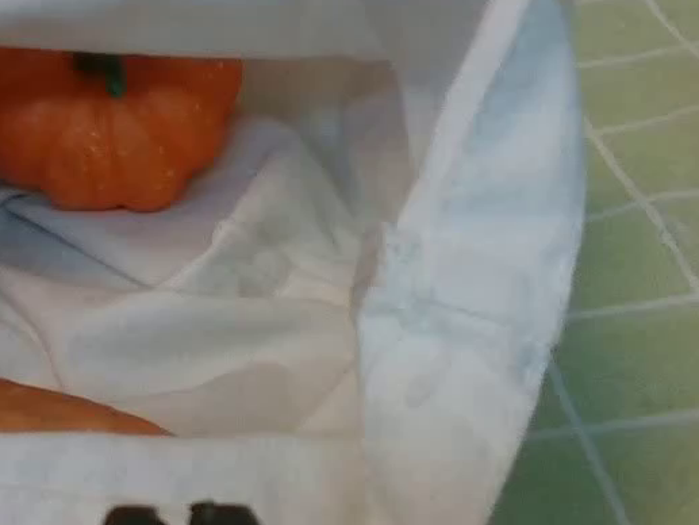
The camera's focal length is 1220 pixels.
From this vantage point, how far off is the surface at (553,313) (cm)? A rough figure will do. 20 centimetres
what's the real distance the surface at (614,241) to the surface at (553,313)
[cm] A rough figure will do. 16 centimetres
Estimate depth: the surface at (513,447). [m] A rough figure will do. 0.19 metres
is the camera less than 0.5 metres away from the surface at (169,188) yes
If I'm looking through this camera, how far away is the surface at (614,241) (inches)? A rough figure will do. 14 inches
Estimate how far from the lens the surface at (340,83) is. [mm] 298 millimetres
